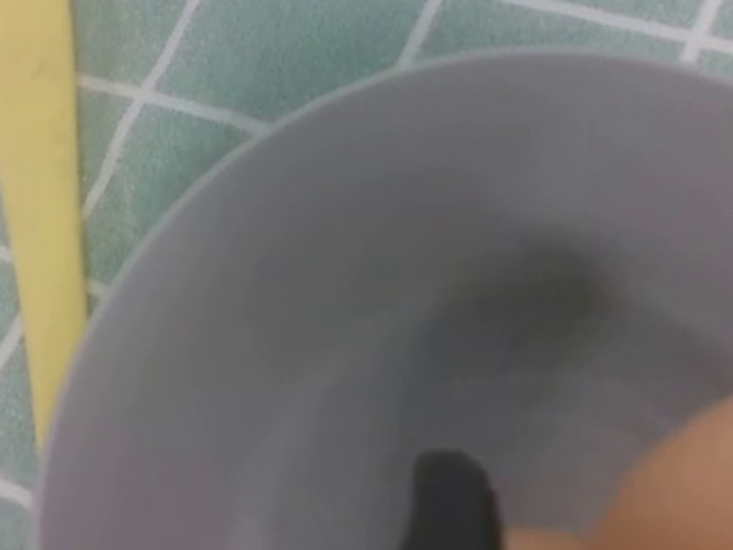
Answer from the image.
(1) What's the depth to the bowl near (343, 306)? Give it in millimeters.
Solution: The estimated depth of the bowl near (343, 306) from the camera is 193 millimetres.
(2) how far away is the surface at (283, 308) from the camera in this shot
Give it in millimeters.
Solution: The camera sees the surface at (283, 308) at a depth of 188 millimetres.
(3) How far does the camera sit from the surface at (700, 237)? Give it in millimeters.
Solution: The distance between the lens and the surface at (700, 237) is 176 millimetres.
